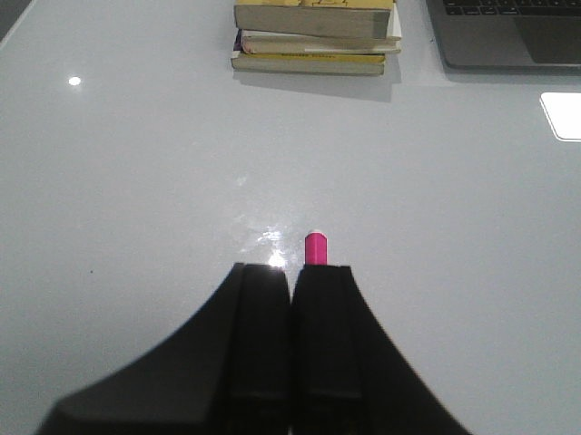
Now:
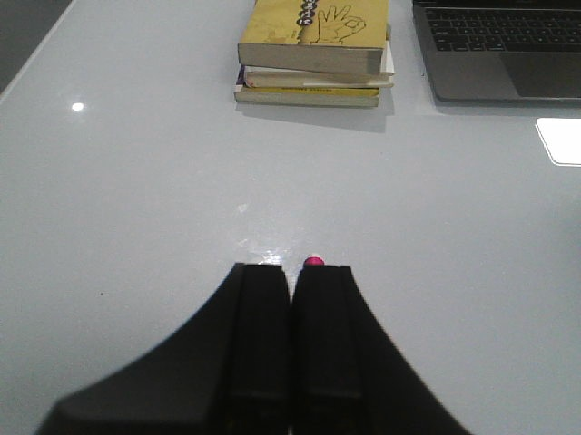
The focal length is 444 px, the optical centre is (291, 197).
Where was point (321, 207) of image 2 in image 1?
[323, 181]
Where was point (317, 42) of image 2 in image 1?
[319, 3]
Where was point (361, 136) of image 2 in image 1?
[366, 105]
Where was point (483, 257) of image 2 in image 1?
[494, 233]
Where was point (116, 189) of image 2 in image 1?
[107, 162]
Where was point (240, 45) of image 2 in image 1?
[237, 7]
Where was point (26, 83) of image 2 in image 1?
[12, 50]
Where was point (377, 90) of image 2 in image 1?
[383, 56]
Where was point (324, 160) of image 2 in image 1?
[326, 131]
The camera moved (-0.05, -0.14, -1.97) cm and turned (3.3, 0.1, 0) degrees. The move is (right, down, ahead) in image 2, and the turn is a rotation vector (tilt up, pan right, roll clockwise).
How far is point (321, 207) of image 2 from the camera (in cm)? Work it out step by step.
Match in image 1: (323, 181)
Lens distortion: small
Corrected for the turn = (323, 181) rotated by (-3.3, -0.1, 0) degrees = (322, 207)
Shift in x = 322 − 321 = 1 px, too small to triangulate
Estimated depth ≈ 38.6 cm
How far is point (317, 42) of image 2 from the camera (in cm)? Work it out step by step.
Match in image 1: (319, 3)
Lens distortion: small
Corrected for the turn = (319, 3) rotated by (-3.3, -0.1, 0) degrees = (318, 33)
Shift in y = 33 − 42 = -9 px, too small to triangulate
Estimated depth ≈ 43.9 cm
